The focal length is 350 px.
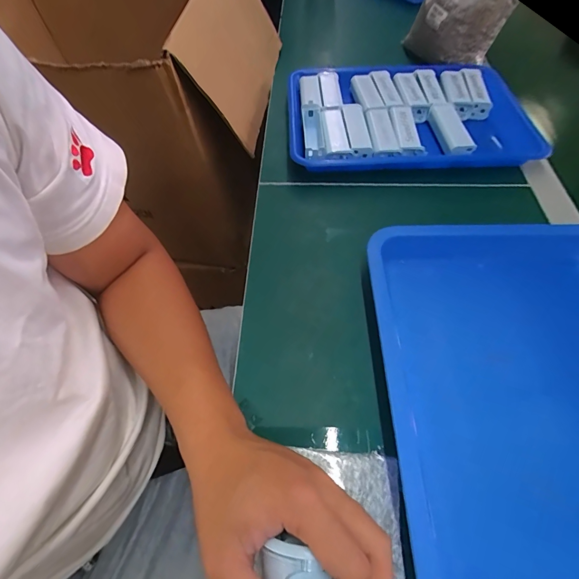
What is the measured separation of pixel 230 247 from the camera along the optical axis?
663mm

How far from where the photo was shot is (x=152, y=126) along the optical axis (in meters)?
0.467

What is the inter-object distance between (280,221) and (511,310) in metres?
0.294

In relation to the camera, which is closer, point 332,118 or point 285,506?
point 285,506

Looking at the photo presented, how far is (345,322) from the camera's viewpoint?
0.337 metres

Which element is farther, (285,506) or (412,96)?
(412,96)

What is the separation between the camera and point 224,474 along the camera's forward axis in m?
0.215

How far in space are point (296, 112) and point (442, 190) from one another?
9.47 inches

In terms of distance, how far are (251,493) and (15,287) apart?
0.189 meters

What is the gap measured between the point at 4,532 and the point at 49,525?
0.107ft

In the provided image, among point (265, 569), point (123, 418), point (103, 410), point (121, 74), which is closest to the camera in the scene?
point (265, 569)

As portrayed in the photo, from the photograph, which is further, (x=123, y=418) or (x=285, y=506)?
(x=123, y=418)

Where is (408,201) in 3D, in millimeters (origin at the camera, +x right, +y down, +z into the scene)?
(157, -116, 458)

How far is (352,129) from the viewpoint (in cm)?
46.9

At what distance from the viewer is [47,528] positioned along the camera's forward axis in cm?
24.3

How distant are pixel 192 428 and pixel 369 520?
12.9cm

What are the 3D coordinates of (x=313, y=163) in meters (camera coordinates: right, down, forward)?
(0.031, -0.160, 0.441)

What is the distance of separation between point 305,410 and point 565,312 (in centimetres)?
31.6

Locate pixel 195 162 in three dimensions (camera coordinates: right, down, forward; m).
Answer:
(-0.138, -0.186, 0.508)

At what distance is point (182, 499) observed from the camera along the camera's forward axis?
37.4 centimetres

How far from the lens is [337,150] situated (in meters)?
0.454

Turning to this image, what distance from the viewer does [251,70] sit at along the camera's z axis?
1.935 ft

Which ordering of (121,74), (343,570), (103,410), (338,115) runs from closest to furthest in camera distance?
(343,570)
(103,410)
(121,74)
(338,115)
